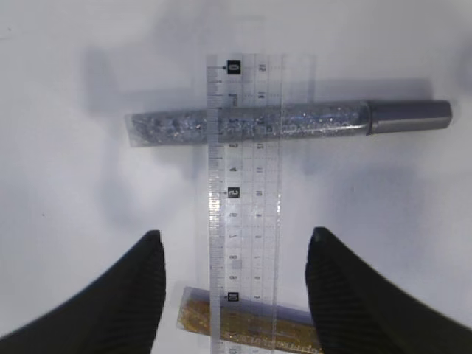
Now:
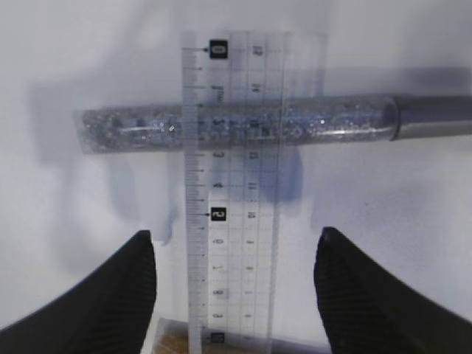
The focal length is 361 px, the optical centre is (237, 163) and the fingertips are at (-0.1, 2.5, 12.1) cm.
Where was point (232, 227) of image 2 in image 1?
[244, 203]
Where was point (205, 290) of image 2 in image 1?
[223, 256]
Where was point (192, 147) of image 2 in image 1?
[213, 140]
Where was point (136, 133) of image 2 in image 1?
[172, 130]
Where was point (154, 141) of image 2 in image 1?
[185, 136]
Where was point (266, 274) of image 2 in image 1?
[272, 242]
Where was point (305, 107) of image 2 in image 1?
[299, 109]
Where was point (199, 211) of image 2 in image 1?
[218, 190]
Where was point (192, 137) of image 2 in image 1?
[214, 132]
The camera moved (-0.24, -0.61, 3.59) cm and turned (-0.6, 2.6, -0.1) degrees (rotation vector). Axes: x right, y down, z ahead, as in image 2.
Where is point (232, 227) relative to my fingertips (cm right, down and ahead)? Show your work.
In image 1: (244, 203)
Lens distortion: small
With the camera's turn undone = (244, 203) rotated by (0.6, -2.6, 0.1) degrees = (228, 199)
Shift in y = 199 − 227 = -28 px
Pixels from centre = 199 − 163 = 36 px
Depth = (focal length × move down − pixels from centre × move ahead) ÷ shift = (361 × (-0.61) − 36 × 3.59) ÷ (-28) = (-220.21 − 129.24) ÷ (-28) = -349.45 ÷ (-28) = 12.5 cm
Right of the camera = (x − centre x) × depth ÷ focal length = (232 − 237) × 12.5 ÷ 361 = -0.2 cm
Down from the camera = (y − centre y) × depth ÷ focal length = (227 − 163) × 12.5 ÷ 361 = 2.2 cm
Offset = (right, down, depth) − fingertips = (-0.2, 2.2, 12.5) − (-0.1, 2.5, 12.1) = (-0.1, -0.3, 0.4) cm
Between the fingers? yes
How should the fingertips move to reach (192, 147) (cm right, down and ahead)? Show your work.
In image 1: (213, 140)
Lens distortion: small
With the camera's turn undone = (213, 140) rotated by (0.6, -2.6, 0.1) degrees = (197, 136)
Shift in y = 136 − 147 = -11 px
Pixels from centre = 136 − 163 = -27 px
Depth = (focal length × move down − pixels from centre × move ahead) ÷ shift = (361 × (-0.61) − (-27) × 3.59) ÷ (-11) = (-220.21 − (-96.93)) ÷ (-11) = -123.28 ÷ (-11) = 11.2 cm
Right of the camera = (x − centre x) × depth ÷ focal length = (192 − 237) × 11.2 ÷ 361 = -1.4 cm
Down from the camera = (y − centre y) × depth ÷ focal length = (147 − 163) × 11.2 ÷ 361 = -0.5 cm
Offset = (right, down, depth) − fingertips = (-1.4, -0.5, 11.2) − (-0.1, 2.5, 12.1) = (-1.3, -3.0, -0.9) cm
Between the fingers? no
